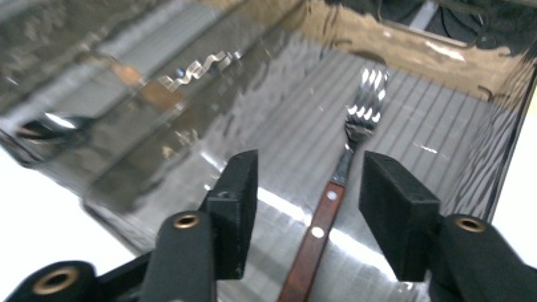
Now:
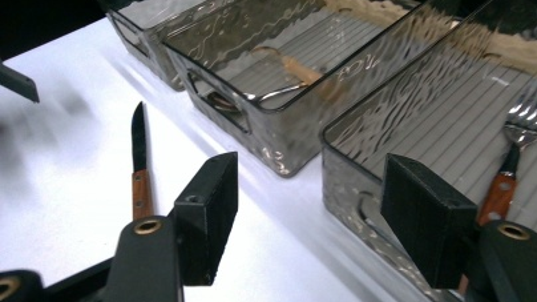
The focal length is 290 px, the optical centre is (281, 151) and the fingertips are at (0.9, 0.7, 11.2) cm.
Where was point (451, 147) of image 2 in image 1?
[295, 152]
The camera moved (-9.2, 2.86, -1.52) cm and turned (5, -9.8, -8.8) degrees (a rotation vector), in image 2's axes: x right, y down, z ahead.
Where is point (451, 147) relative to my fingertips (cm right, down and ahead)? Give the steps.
In image 1: (295, 152)
Lens distortion: small
With the camera's turn undone = (295, 152) rotated by (-5, 9.8, 8.8) degrees = (343, 184)
Parallax in x = 343 - 451 = -108 px
Pixels from centre = 343 - 281 = 62 px
Depth = (focal length * move right - pixels from centre * move ahead) / parallax = (290 * (-9.2) - 62 * (-1.52)) / (-108) = (-2668 - (-94.24)) / (-108) = -2573.76 / (-108) = 23.8 cm
Right of the camera = (x - centre x) * depth / focal length = (451 - 281) * 23.8 / 290 = 14.0 cm
Down from the camera = (y - centre y) * depth / focal length = (147 - 151) * 23.8 / 290 = -0.3 cm
Offset = (right, down, depth) - fingertips = (14.0, -0.3, 23.8) - (0.9, 0.7, 11.2) = (13.1, -1.0, 12.6) cm
Is that point where the fingertips would close? no
